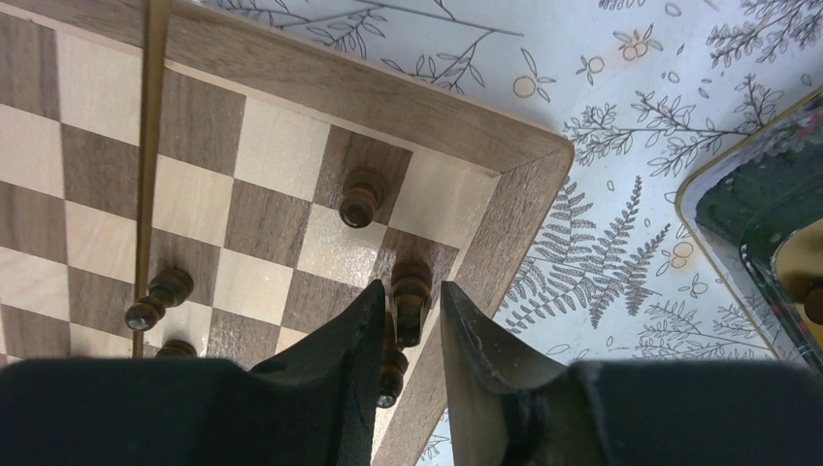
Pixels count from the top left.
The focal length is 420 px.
Relative to where the hand is now, is the board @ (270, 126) left or right?
left
Still short of the board after the jaws advance 2 cm straight ahead?
Yes
